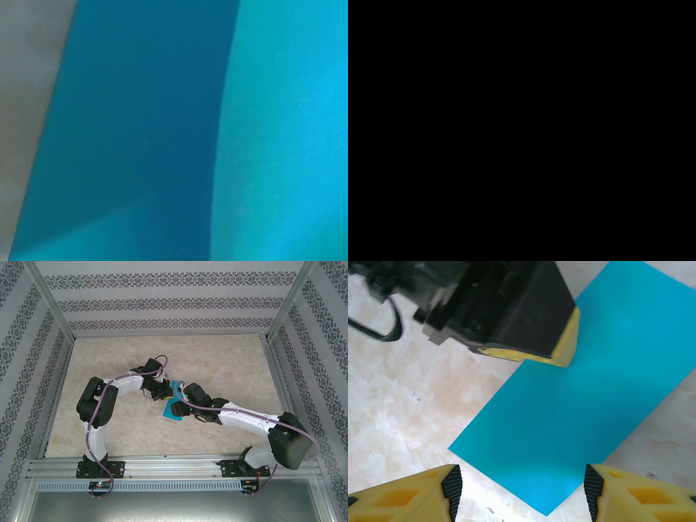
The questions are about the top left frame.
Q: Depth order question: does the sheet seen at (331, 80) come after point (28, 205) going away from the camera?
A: Yep.
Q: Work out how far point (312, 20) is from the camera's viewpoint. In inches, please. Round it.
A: Maybe 5 in.
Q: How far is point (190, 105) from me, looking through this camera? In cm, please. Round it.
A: 11 cm, roughly.
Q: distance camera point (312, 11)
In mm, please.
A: It's roughly 126 mm from the lens.
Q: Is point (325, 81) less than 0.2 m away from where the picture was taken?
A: Yep.
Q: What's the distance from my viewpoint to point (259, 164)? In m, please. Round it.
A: 0.14 m, roughly.
